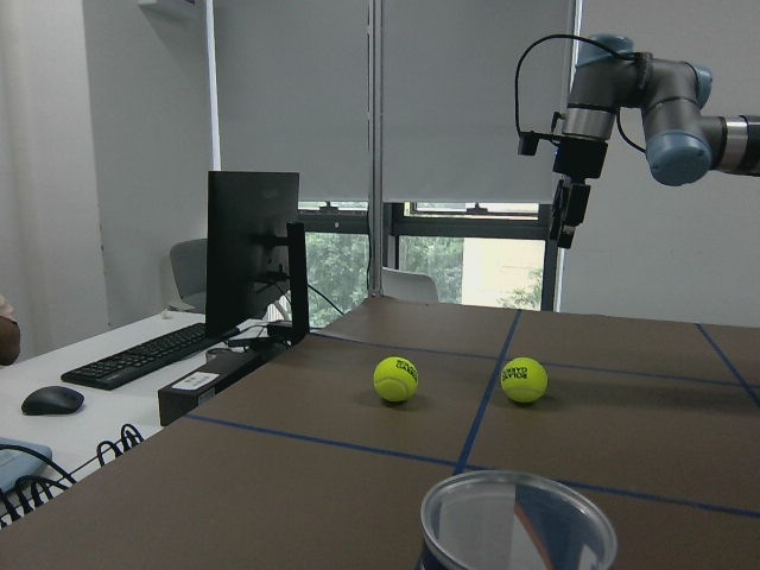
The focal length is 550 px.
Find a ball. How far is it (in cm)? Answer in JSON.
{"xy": [524, 377], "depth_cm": 81.5}
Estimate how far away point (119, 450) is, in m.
0.788
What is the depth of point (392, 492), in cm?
61.1
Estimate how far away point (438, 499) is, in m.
0.246
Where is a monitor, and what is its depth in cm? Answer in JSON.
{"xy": [252, 204], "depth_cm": 114.9}
